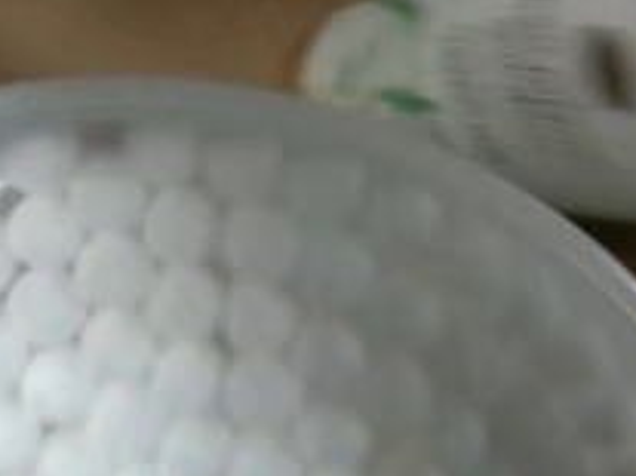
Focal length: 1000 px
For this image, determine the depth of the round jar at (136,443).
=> 6.4 cm.
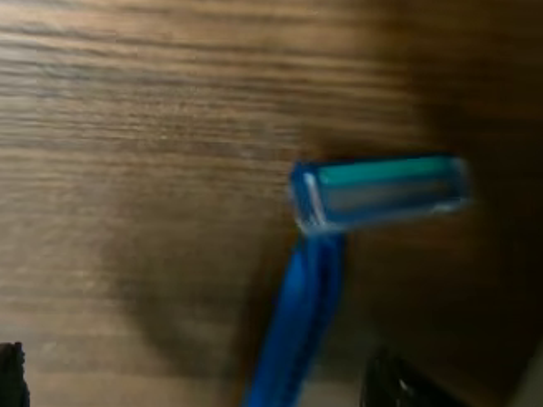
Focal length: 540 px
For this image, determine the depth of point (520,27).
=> 11.0 cm.
